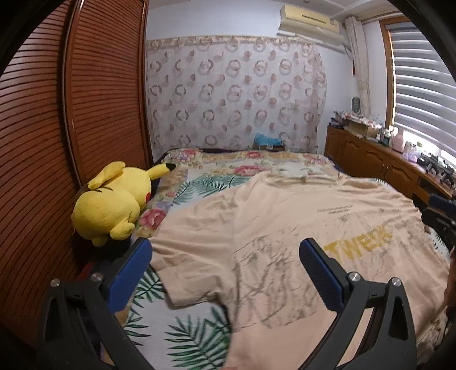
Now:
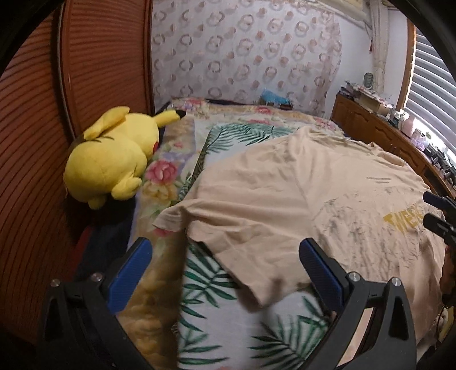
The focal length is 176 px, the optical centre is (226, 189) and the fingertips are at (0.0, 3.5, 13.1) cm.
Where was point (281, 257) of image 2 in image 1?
[195, 276]
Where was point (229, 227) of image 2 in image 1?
[167, 255]
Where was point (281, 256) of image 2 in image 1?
[195, 275]
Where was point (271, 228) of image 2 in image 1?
[195, 256]
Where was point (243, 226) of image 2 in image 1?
[175, 255]
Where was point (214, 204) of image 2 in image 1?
[162, 241]
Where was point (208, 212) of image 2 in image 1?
[158, 245]
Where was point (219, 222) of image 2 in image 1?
[162, 252]
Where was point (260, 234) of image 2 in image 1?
[186, 260]
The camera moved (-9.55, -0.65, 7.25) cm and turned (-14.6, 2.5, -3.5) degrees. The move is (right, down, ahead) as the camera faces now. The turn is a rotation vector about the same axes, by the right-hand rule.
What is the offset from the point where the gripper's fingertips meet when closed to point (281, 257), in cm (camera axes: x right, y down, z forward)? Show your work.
Match in image 1: (195, 276)
Lens distortion: too large to triangulate
Depth ~ 14.3 cm
Right of the camera ~ 4.9 cm
Down from the camera ~ 6.1 cm
Offset = (right, down, depth) - fingertips = (4.9, 6.1, 14.3) - (0.0, 3.5, 13.1) = (4.9, 2.6, 1.2) cm
Between the fingers? no
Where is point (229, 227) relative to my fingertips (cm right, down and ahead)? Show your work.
Match in image 1: (167, 255)
Lens distortion: too large to triangulate
Depth ~ 15.4 cm
Right of the camera = (x - centre x) * depth / focal length = (229 - 226) * 15.4 / 176 = 0.3 cm
Down from the camera = (y - centre y) * depth / focal length = (227 - 189) * 15.4 / 176 = 3.3 cm
Offset = (right, down, depth) - fingertips = (0.3, 3.3, 15.4) - (0.0, 3.5, 13.1) = (0.3, -0.2, 2.3) cm
Between the fingers? no
